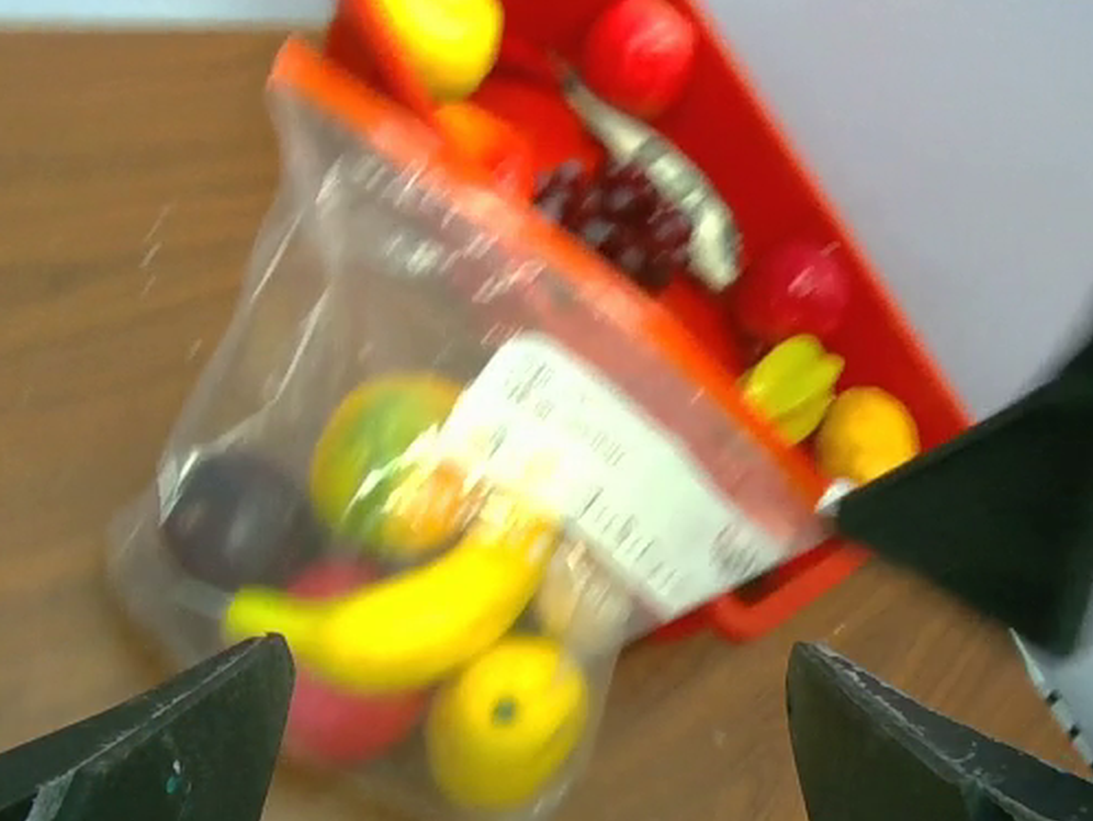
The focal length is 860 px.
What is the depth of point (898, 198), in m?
0.639
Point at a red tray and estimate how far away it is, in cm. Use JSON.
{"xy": [723, 124], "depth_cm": 61.1}
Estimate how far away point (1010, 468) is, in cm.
20.8
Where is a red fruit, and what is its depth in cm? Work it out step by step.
Position in the image: (639, 51)
Edge pixels: (594, 28), (686, 74)
Size in the image = √((686 − 594)² + (74 − 28)²) = 103 px
True size ≈ 7.1 cm
Distance from the camera = focal length × true size ÷ size in the image = 860 × 7.1 ÷ 103 = 59.3 cm
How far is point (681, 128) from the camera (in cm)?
63.2
